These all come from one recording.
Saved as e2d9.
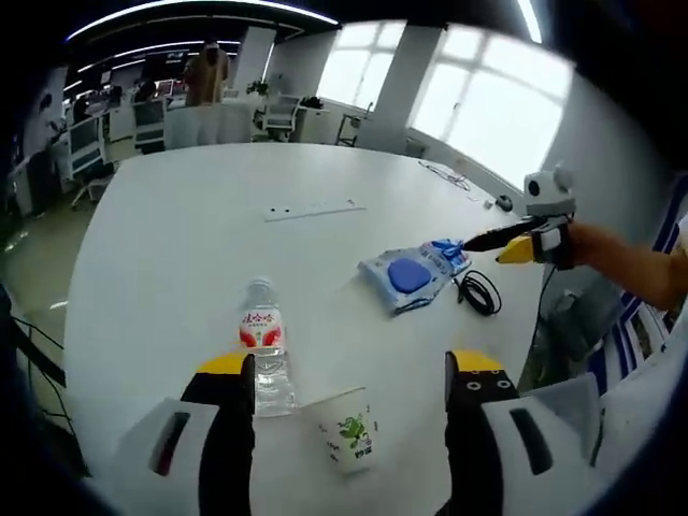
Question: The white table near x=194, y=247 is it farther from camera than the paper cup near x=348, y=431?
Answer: yes

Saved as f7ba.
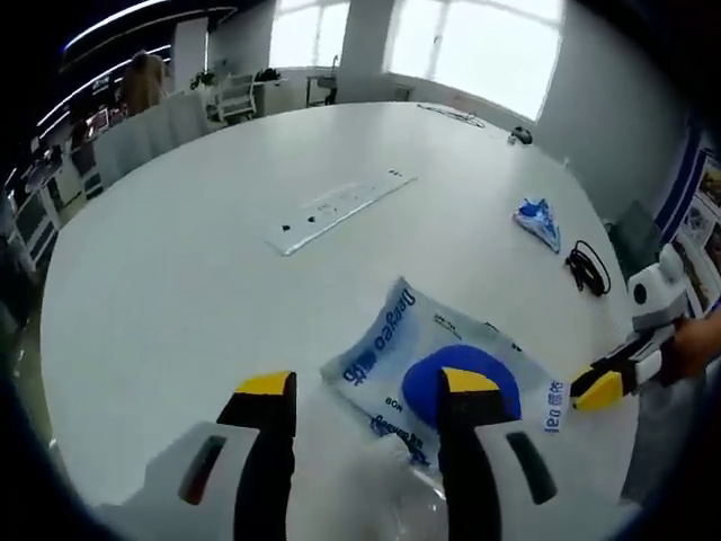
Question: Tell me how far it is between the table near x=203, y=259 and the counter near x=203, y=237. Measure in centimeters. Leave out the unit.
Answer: 4.2

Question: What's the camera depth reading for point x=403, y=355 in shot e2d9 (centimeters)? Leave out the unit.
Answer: 30.3

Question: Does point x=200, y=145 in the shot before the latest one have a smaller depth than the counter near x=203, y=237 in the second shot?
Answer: no

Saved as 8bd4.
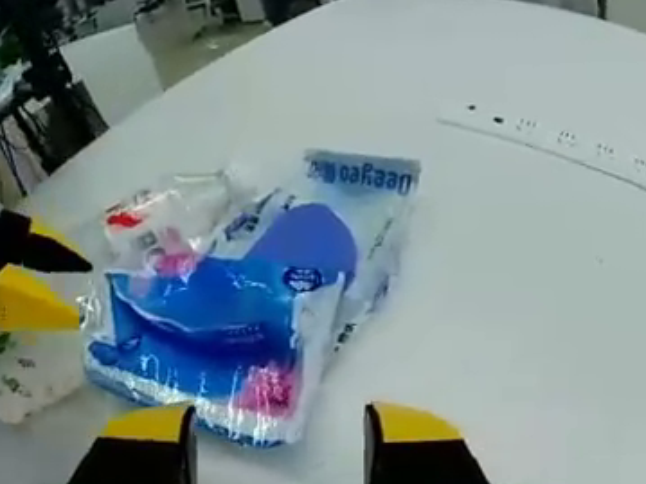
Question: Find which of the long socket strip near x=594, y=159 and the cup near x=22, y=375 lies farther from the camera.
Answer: long socket strip

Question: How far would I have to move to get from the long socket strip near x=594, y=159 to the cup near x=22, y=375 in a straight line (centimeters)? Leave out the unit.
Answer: 46.9

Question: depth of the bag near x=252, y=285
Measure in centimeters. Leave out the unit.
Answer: 20.9

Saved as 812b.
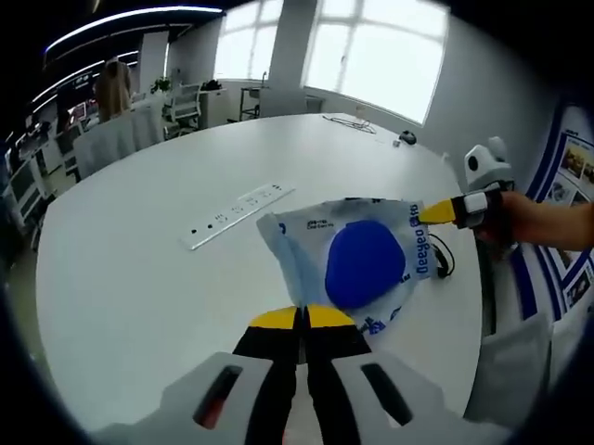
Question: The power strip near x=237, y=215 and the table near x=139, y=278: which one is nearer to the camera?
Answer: table

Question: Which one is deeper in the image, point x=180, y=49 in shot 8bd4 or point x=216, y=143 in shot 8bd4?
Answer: point x=180, y=49 in shot 8bd4

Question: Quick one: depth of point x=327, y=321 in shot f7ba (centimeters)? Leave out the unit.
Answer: 19.6

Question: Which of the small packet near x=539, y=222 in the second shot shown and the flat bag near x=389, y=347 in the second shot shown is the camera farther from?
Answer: small packet

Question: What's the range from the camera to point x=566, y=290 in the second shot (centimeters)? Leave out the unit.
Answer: 26.4

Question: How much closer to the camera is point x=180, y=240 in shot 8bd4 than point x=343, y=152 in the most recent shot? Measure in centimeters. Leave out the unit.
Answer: 51.2

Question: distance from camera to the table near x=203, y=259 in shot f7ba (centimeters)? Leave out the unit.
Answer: 22.0

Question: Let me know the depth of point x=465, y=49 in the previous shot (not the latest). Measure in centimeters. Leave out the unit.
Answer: 46.9

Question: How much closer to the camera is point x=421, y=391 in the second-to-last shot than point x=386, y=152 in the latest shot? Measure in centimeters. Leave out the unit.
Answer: 75.3

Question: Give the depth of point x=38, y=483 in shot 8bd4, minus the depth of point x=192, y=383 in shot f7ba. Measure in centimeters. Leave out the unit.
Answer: 2.4

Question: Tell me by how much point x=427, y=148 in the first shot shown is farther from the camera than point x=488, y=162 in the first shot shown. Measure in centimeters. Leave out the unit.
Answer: 48.6

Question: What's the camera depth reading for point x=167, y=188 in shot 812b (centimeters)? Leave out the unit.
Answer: 40.4

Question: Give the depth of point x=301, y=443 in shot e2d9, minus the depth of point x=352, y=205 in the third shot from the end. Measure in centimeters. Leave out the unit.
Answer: -13.8

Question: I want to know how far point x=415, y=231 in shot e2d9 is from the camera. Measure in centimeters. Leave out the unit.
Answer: 60.6

